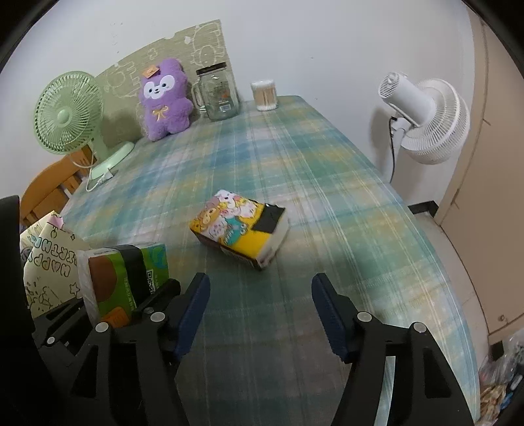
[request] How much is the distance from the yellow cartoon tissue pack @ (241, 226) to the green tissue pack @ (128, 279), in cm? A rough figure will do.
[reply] 9
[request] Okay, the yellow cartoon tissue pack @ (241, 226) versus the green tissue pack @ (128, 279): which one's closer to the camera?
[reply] green tissue pack
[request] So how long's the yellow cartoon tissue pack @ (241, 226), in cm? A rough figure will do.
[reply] 8
